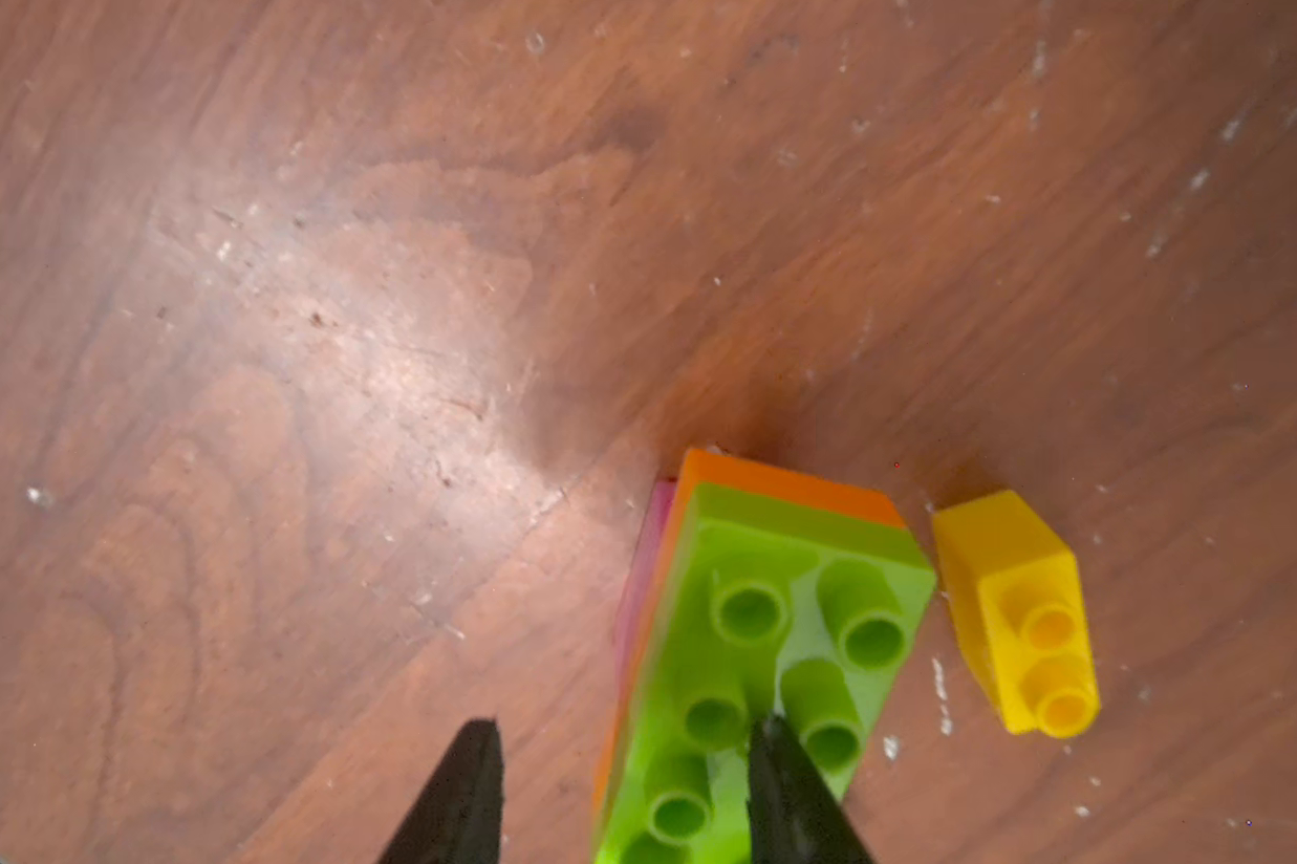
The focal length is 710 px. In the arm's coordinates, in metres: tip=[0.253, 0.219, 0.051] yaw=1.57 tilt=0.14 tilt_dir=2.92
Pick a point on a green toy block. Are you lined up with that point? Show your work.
Green toy block: pixel (769, 614)
Where the gripper would land: (634, 745)
Offset right in the picture ~ 0.017 m
Offset up in the picture ~ 0.020 m
Picture right, in the arm's axes = (cos(yaw), sin(yaw)) = (cos(1.57), sin(1.57)) = (0.001, 1.000)
Picture up, in the arm's axes = (-sin(yaw), cos(yaw)) = (-1.000, 0.001)
Move = offset right * picture right + offset up * picture up = 0.017 * (0.001, 1.000) + 0.020 * (-1.000, 0.001) = (-0.020, 0.017) m
Goal = tip + move = (0.253, 0.219) + (-0.020, 0.017) = (0.233, 0.236) m
Length of the move = sqrt((-0.020)**2 + 0.017**2) = 0.026 m
Lined up (within 0.02 m)? 0.026 >= 0.02, so no
